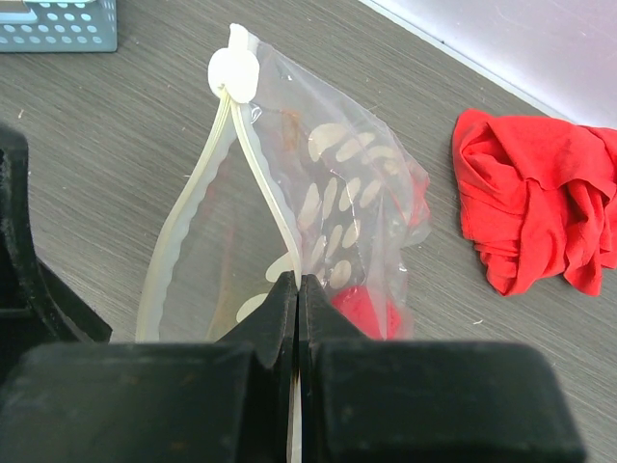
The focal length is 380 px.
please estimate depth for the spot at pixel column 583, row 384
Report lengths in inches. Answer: 16.3
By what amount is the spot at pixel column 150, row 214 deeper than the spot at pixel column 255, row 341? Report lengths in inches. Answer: 11.7
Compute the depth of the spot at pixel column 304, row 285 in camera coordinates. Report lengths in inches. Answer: 5.1
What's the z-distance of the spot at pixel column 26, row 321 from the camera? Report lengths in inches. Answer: 3.5
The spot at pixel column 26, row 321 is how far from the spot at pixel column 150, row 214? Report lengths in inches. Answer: 12.0
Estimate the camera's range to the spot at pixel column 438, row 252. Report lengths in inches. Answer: 16.7
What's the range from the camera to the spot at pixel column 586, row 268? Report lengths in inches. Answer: 16.0
